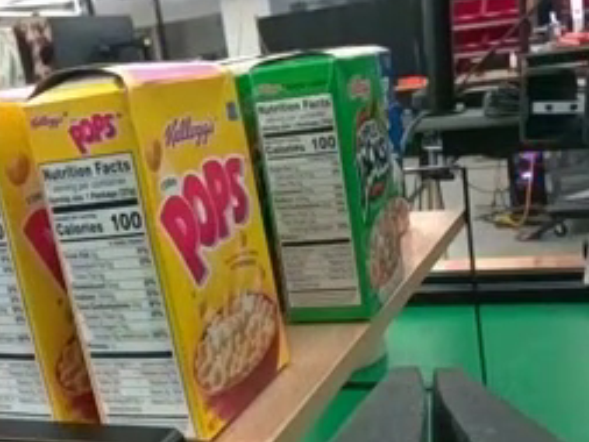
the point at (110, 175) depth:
0.24 meters
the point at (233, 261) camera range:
0.27 meters
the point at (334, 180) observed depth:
0.33 meters
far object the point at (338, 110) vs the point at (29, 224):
the point at (338, 110)
